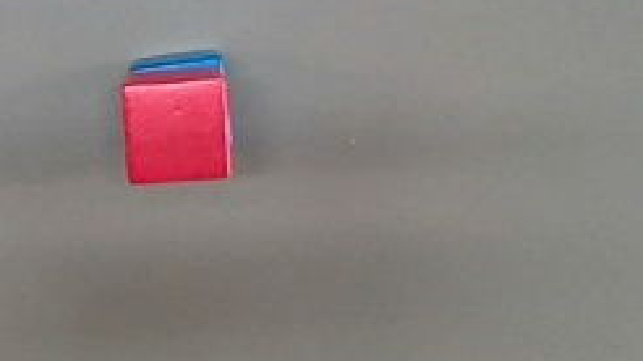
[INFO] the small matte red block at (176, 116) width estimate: 5 cm
